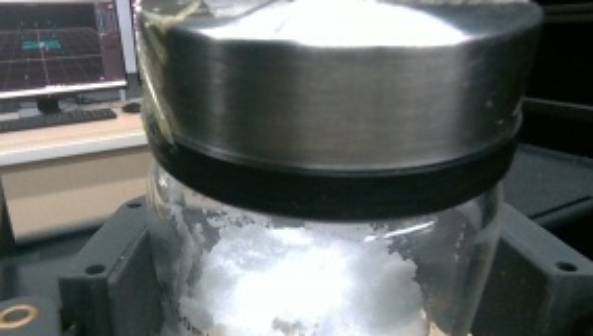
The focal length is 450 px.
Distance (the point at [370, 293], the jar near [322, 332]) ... 0.009 m.
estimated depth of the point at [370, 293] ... 0.062 m.
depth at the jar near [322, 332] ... 0.064 m.
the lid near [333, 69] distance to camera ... 0.049 m.
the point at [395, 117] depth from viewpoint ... 0.052 m.
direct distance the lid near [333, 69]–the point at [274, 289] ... 0.031 m.
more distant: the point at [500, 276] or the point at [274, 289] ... The point at [500, 276].
